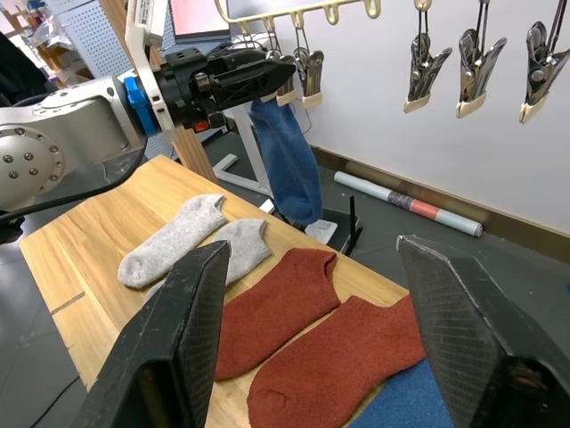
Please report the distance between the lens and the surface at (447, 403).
approximately 7.7 cm
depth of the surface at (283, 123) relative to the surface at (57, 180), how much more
approximately 9.8 cm
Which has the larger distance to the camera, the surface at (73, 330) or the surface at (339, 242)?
the surface at (339, 242)
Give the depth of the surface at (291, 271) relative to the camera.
approximately 40.7 cm
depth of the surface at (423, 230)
approximately 120.5 cm
